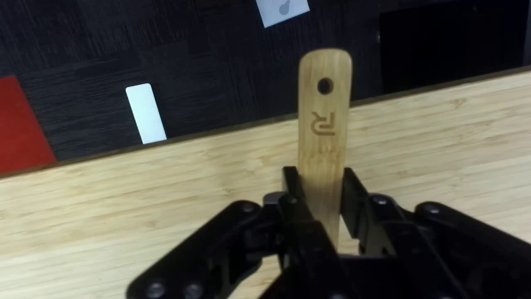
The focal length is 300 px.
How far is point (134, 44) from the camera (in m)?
0.917
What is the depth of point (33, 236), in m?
0.232
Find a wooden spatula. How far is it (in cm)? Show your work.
Location: (325, 67)
Edges: (298, 144), (345, 148)
Span in the image = sqrt((345 - 298)**2 + (148 - 144)**2) = 47 px
Actual span ~ 2.3 cm
Distance from the camera = focal length * actual span / span in the image = 300 * 2.3 / 47 = 14.7 cm
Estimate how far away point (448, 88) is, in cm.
21.9
